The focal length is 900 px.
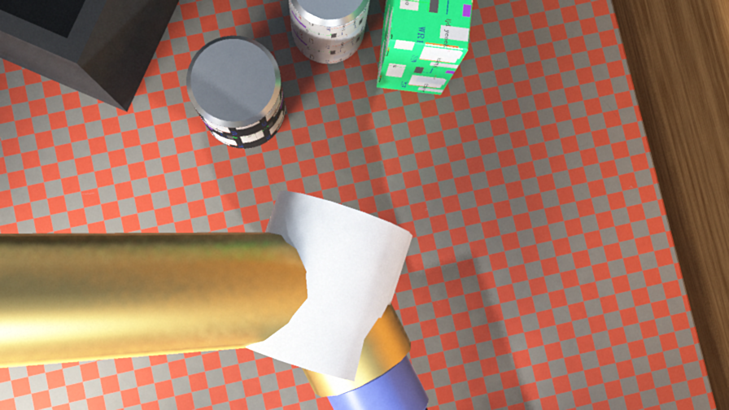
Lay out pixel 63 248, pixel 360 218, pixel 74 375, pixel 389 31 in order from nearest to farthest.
pixel 63 248, pixel 360 218, pixel 389 31, pixel 74 375

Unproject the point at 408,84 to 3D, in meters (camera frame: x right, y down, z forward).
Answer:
(0.039, -0.107, 0.797)

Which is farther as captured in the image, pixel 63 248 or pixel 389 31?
pixel 389 31

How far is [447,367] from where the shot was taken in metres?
0.799

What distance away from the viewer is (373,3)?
0.829 m

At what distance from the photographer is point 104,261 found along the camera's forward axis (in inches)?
21.73

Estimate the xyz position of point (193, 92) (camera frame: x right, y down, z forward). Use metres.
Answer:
(-0.133, -0.088, 0.701)

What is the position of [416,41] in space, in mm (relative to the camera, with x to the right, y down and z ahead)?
(39, -122, 672)

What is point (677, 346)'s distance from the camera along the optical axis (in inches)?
31.97

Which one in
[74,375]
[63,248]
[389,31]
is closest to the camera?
[63,248]

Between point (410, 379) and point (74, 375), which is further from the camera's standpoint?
point (74, 375)

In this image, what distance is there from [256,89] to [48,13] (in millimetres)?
241

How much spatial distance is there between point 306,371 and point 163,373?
183 millimetres

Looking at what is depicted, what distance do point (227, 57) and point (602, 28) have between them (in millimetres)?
358

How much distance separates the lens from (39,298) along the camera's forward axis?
52.4cm

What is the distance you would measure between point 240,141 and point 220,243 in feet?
0.590

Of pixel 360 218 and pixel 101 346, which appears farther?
pixel 360 218

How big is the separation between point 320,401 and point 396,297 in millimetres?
113

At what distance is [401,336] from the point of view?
0.661 metres

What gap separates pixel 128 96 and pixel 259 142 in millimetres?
122

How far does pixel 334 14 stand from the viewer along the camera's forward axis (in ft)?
2.301

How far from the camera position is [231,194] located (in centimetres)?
80.5

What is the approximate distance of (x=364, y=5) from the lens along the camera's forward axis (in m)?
0.706
